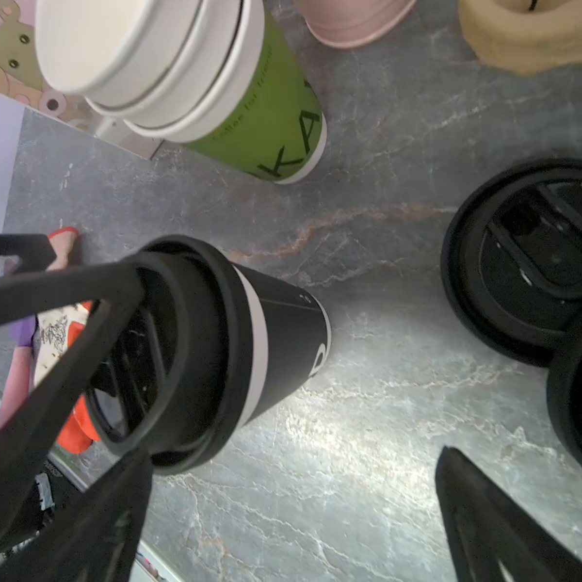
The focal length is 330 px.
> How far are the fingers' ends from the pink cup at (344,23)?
Approximately 234 mm.
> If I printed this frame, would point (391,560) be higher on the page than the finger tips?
No.
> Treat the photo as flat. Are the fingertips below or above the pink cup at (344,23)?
Below.
